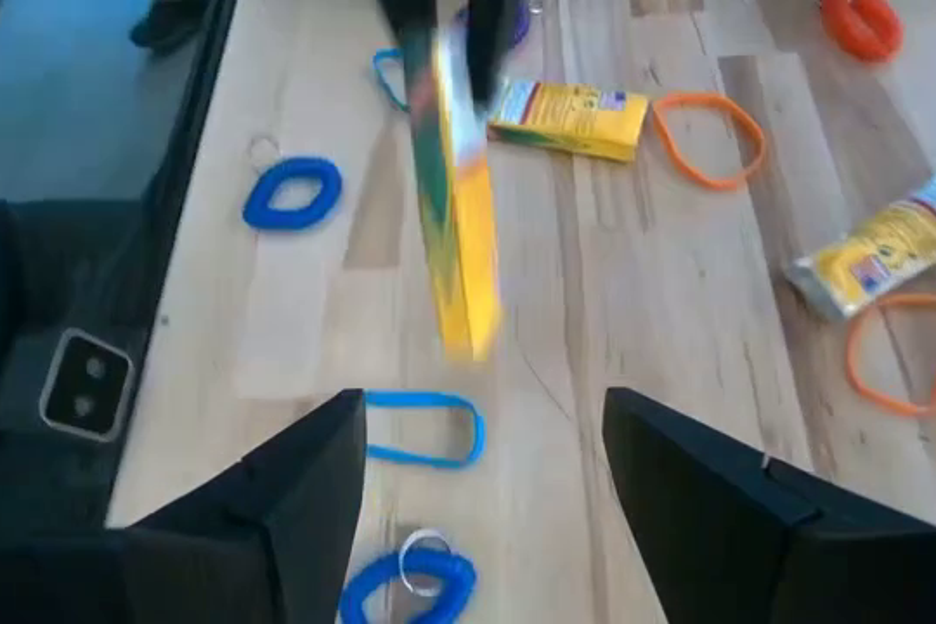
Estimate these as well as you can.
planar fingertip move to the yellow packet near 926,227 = right 8.0 inches, up 0.2 inches
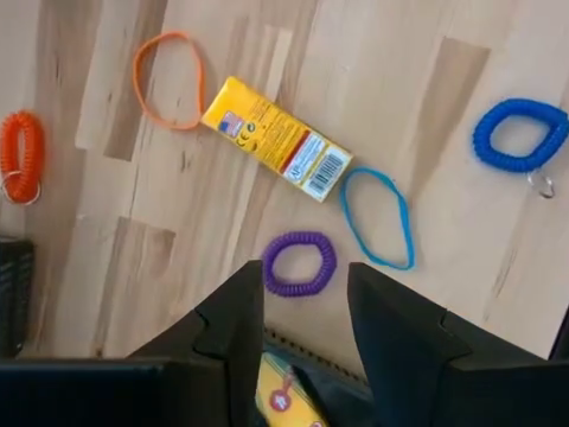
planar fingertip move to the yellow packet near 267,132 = left 0.4 inches, up 0.9 inches
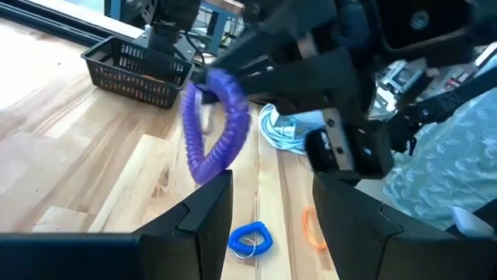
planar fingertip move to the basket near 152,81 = left 6.6 inches, up 0.4 inches
